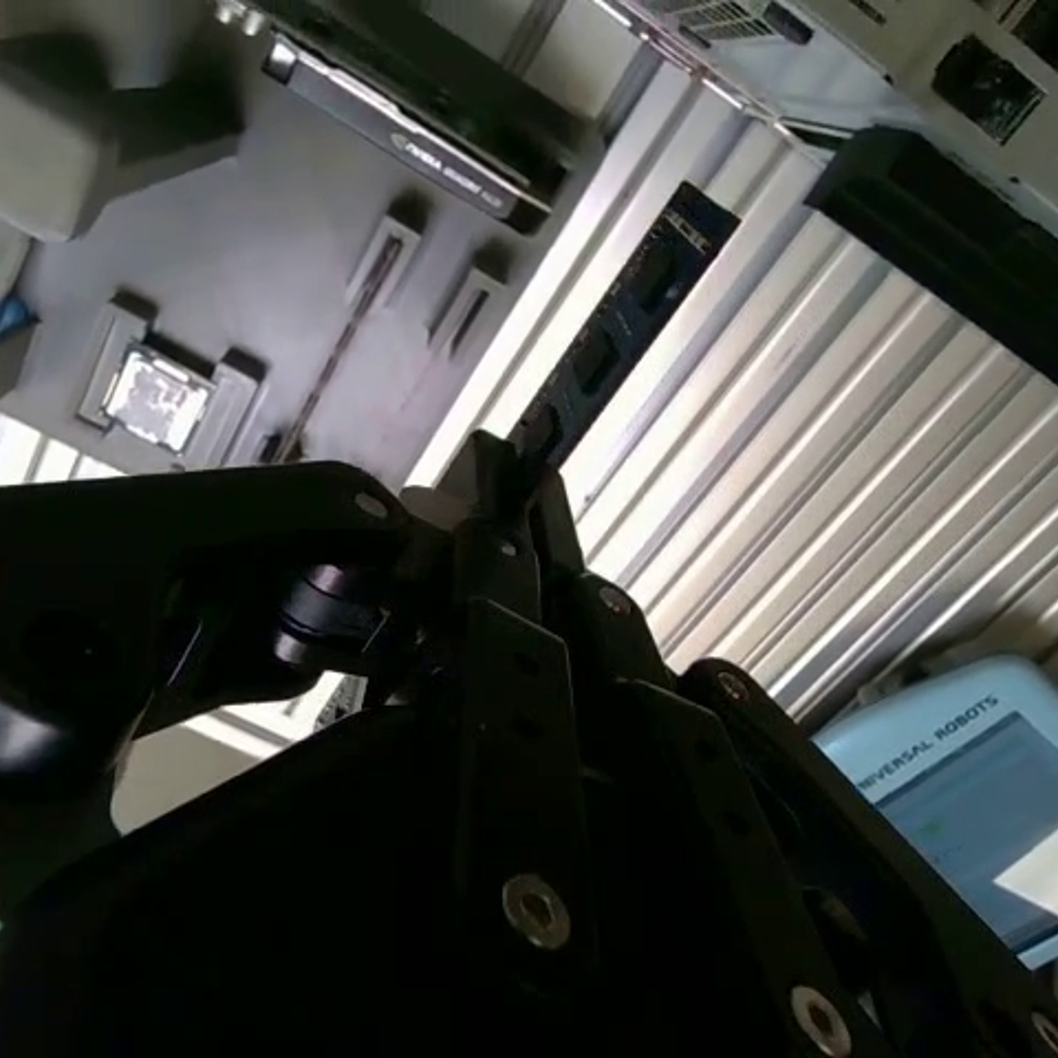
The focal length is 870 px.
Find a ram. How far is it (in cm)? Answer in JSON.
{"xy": [644, 274], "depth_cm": 13.3}
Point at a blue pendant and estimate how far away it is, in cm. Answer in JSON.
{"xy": [997, 805], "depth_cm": 42.0}
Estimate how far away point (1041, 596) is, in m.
0.400
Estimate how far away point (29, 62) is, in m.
0.280
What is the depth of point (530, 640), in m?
0.096
